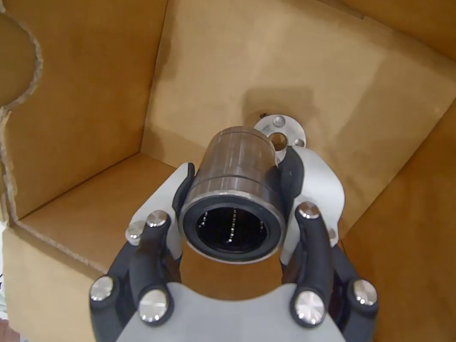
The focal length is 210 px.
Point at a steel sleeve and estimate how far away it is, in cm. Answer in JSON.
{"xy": [234, 198], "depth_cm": 8.6}
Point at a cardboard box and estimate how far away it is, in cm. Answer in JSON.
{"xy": [79, 87], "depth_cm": 14.6}
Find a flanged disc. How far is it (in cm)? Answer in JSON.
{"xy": [279, 128], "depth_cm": 20.0}
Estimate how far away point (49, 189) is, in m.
0.16
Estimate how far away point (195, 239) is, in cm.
9.8
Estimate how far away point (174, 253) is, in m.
0.09
